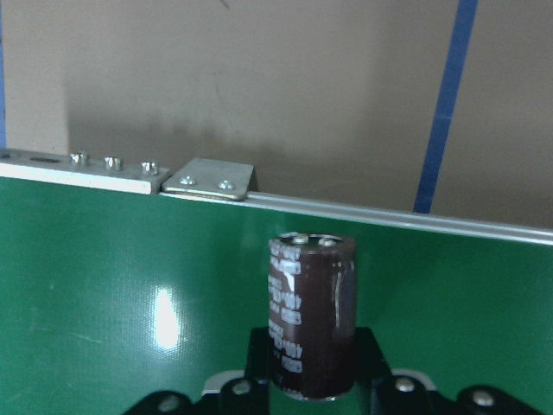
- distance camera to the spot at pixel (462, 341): 7 inches
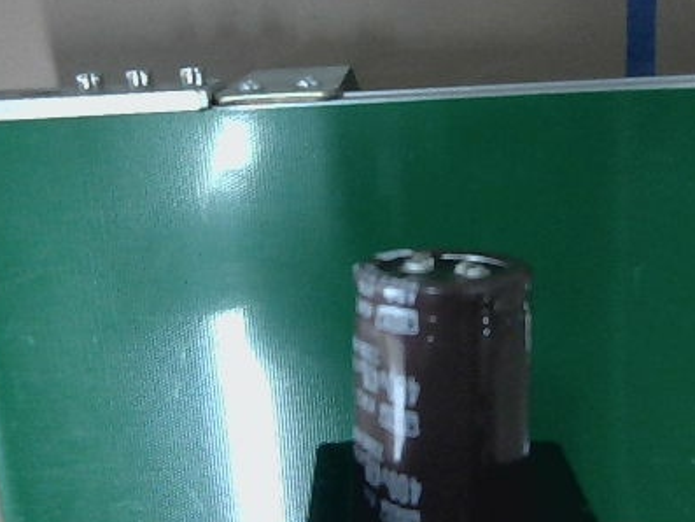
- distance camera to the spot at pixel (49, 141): 9 inches
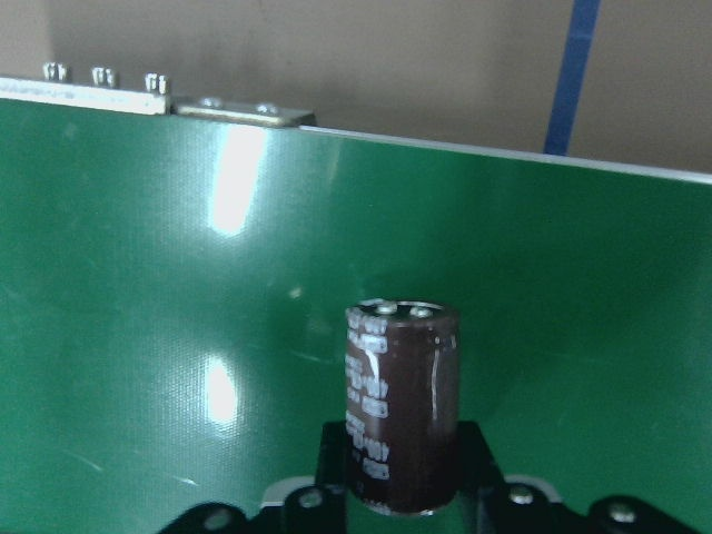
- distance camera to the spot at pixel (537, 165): 6 inches
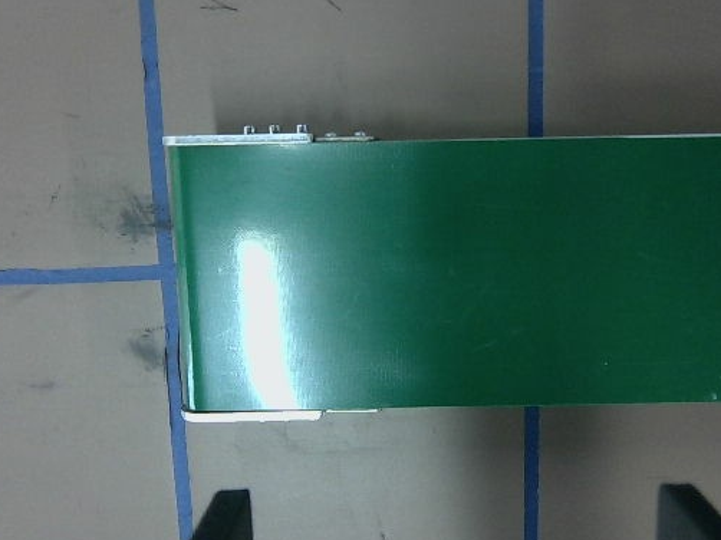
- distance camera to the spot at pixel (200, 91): 17 inches
